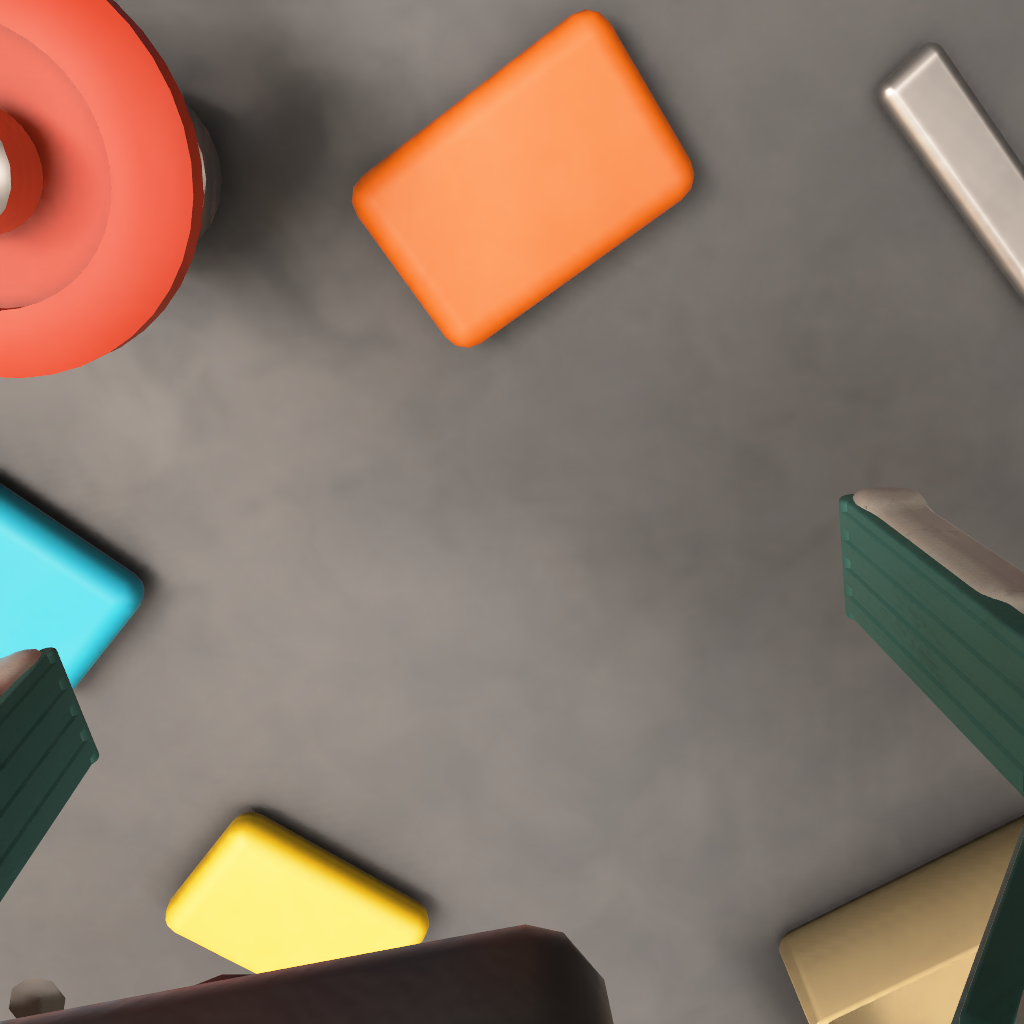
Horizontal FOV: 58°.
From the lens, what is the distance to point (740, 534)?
1.063 feet

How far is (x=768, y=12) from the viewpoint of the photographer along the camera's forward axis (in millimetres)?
268

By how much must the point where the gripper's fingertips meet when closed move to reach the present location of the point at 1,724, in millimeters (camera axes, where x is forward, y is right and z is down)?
(-24, -72, 13)

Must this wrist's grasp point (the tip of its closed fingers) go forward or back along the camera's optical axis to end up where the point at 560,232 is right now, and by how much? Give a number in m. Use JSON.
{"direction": "forward", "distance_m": 0.098}

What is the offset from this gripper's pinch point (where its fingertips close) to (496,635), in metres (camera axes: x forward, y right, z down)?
(0.162, 0.004, 0.023)

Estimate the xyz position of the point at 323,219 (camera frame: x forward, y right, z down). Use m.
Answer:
(0.281, -0.058, -0.090)

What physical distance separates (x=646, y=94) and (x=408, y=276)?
85mm

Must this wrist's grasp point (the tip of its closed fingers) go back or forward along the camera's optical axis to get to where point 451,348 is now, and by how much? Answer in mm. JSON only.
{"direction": "forward", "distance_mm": 126}

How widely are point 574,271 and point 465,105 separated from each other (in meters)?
0.06

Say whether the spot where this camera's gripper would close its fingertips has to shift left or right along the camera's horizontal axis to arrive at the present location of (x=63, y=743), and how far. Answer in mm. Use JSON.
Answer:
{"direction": "left", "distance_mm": 70}

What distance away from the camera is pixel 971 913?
34.7 centimetres

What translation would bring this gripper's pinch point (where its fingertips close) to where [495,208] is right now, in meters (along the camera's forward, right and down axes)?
(0.094, 0.005, -0.110)

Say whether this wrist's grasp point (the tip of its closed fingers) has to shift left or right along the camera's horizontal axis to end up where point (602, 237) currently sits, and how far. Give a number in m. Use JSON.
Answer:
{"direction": "right", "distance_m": 0.037}

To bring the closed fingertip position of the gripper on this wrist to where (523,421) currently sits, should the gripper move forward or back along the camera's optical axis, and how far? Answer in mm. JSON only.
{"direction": "forward", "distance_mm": 135}

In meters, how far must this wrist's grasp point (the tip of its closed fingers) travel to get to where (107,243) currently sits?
0.11

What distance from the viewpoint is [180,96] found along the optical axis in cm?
18.9

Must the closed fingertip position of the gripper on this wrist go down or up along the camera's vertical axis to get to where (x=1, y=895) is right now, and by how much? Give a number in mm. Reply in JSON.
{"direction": "down", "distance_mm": 37}

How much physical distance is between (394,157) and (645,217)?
0.07 meters

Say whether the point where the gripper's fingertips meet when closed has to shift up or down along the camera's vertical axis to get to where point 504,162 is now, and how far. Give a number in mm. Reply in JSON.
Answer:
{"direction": "up", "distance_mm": 121}

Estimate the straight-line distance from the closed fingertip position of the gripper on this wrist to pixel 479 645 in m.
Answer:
0.17
